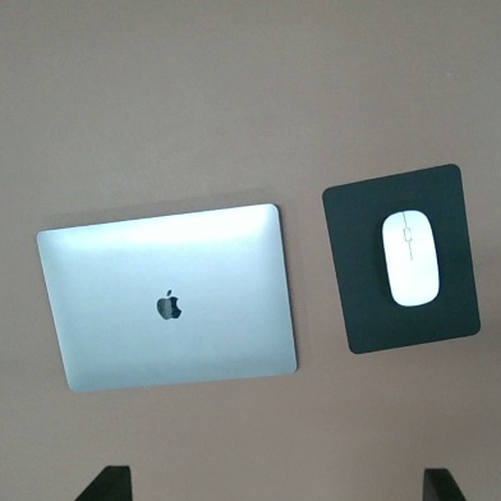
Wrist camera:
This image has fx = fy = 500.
If a divider were set up midway between the mouse and the laptop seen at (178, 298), which compartment would the mouse end up in, from the camera's view: right or left? Answer: right
Would a gripper starting at the right edge of the image have more or less risk of hitting the mouse than one at the left edge? Answer: more
The left gripper takes the mouse and the right gripper takes the laptop, both held across their width. Which gripper is closed further, left arm or right arm? Answer: left arm
From a fixed spot the same distance from both, which of the mouse or the laptop would need less zoom to fill the frame? Answer: the laptop
